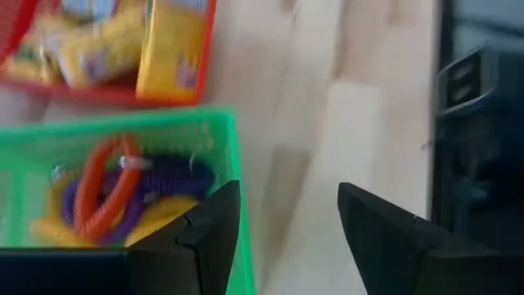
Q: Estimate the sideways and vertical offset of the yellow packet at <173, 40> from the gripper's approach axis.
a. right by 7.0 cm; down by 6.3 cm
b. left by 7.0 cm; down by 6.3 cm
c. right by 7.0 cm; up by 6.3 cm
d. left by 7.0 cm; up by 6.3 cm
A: d.
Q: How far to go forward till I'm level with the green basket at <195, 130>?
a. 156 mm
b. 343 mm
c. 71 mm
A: c.
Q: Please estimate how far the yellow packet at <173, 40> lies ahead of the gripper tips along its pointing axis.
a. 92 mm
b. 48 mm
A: a.
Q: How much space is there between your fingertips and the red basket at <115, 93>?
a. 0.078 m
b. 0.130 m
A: b.
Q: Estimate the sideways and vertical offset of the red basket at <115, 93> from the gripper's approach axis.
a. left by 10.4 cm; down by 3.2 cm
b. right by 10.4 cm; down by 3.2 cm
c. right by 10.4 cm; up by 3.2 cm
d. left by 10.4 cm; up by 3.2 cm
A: d.
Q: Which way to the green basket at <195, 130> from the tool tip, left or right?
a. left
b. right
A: a.
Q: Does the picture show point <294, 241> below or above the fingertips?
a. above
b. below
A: b.
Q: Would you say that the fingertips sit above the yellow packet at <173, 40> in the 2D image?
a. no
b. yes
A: a.
